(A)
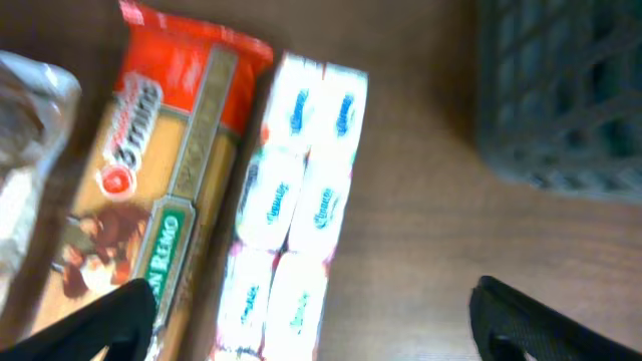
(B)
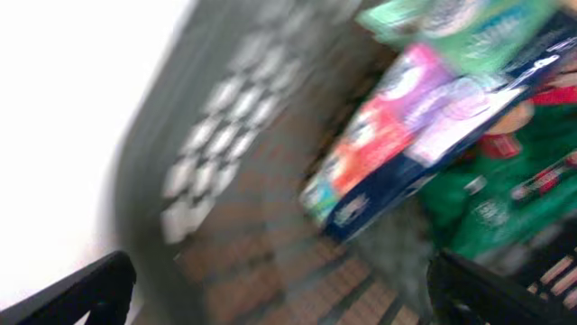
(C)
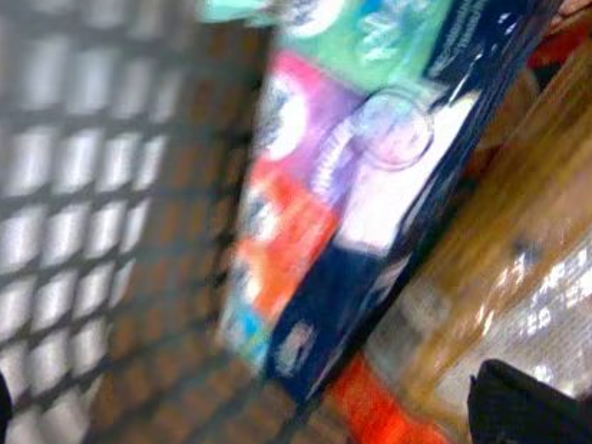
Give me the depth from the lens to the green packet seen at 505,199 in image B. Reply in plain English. It's about 0.236 meters away.
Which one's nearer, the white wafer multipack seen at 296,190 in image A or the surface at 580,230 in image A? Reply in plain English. Looks like the white wafer multipack seen at 296,190 in image A.
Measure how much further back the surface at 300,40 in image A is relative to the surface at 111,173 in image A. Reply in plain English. That's about 0.070 meters.
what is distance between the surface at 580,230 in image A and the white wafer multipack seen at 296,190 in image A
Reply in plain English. About 0.281 meters apart.
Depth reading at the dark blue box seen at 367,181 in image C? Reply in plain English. Estimated at 0.192 meters.
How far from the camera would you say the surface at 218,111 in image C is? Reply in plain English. 0.268 meters or so.
